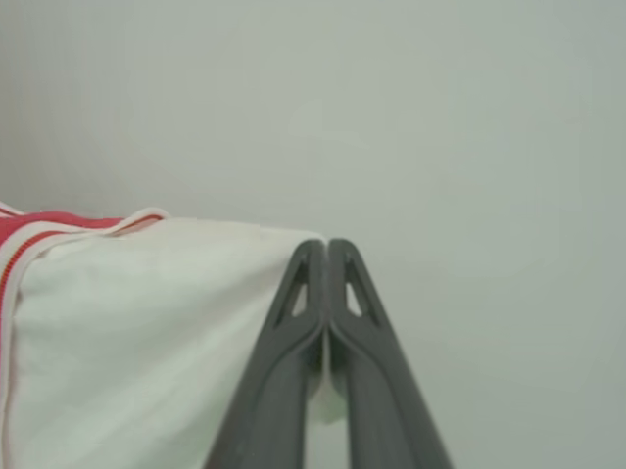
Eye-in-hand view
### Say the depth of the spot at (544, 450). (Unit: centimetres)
In camera coordinates, the spot at (544, 450) has a depth of 37.6 centimetres.

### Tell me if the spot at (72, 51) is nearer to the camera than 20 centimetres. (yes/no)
No

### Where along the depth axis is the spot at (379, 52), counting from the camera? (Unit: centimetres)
Measured from the camera, the spot at (379, 52) is 31.3 centimetres away.

